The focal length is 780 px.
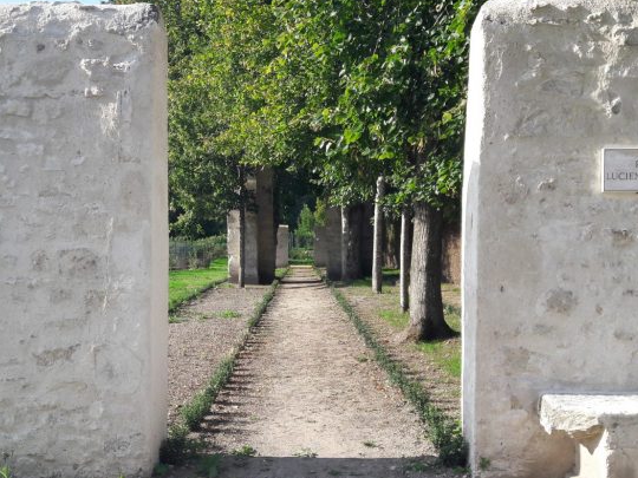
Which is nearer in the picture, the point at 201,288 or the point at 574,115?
the point at 574,115

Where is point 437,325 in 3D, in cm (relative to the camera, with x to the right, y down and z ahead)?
(175, 127, 1152)

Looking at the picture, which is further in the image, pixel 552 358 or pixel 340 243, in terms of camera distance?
pixel 340 243

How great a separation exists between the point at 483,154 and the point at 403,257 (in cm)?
1057

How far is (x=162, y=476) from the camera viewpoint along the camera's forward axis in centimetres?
513

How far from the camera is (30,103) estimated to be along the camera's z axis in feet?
16.1

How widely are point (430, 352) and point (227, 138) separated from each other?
8.44 meters

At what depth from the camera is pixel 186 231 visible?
1008 inches

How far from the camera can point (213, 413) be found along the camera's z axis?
7.14 meters

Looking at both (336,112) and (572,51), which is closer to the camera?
(572,51)

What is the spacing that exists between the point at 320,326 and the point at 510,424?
9052 mm

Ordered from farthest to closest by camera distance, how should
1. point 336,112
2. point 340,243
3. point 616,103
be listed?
point 340,243 > point 336,112 > point 616,103

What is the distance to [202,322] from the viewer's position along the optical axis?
551 inches

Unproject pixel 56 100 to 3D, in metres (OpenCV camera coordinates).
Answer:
(-1.66, -0.87, 4.91)

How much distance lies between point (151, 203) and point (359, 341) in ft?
24.6

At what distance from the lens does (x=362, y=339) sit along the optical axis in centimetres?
1216

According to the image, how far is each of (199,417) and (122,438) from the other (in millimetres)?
1852

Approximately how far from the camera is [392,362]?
31.4ft

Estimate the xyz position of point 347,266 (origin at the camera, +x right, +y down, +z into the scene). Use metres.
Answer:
(0.90, 0.85, 24.39)

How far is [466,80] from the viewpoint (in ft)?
24.1

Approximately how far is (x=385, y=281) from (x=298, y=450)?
19325mm

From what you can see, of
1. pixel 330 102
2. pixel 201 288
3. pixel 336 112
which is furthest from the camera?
pixel 201 288

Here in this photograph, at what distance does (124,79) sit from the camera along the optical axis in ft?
16.1
